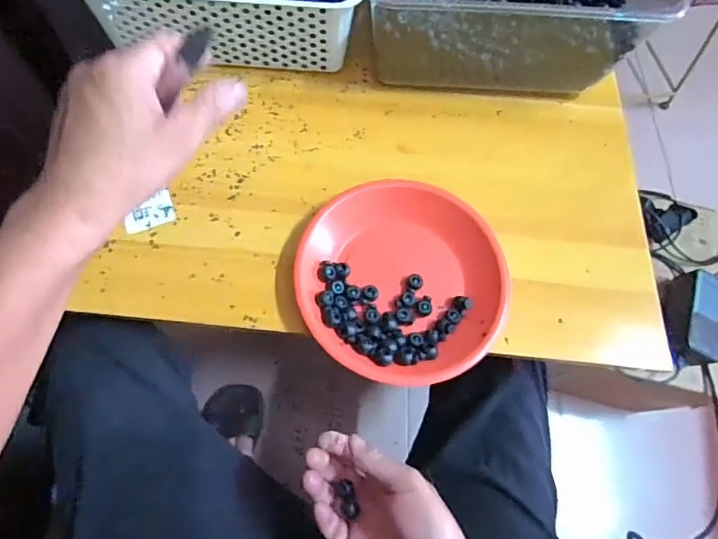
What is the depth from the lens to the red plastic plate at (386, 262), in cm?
46.7
